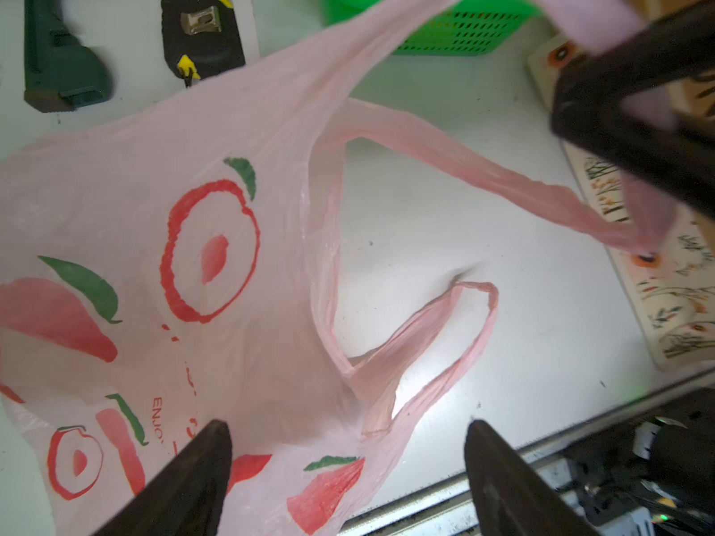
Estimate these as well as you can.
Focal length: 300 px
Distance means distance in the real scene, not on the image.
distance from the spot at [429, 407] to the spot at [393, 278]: 0.121 m
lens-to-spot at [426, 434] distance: 0.287 m
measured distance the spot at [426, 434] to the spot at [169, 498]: 0.267 m
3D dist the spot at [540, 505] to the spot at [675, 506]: 0.407 m
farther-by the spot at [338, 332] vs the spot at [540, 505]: 0.220 m
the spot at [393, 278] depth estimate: 0.297 m
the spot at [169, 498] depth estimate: 0.063 m
